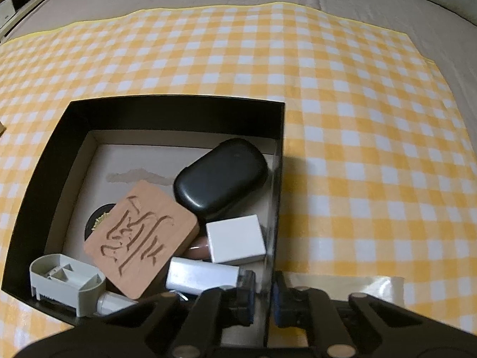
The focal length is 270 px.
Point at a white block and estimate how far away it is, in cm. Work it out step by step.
Location: (235, 240)
Opposite edges: (208, 246), (262, 236)
Size in the image = sqrt((262 - 208)^2 + (246 - 236)^2) = 55 px
Actual size: about 3.9 cm
Distance from the camera = focal length * actual size / size in the image = 270 * 3.9 / 55 = 19.1 cm
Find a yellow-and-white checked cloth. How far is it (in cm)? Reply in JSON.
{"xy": [383, 192], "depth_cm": 23.7}
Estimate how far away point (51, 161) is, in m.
0.170
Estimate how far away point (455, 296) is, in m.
0.200
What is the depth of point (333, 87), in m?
0.284
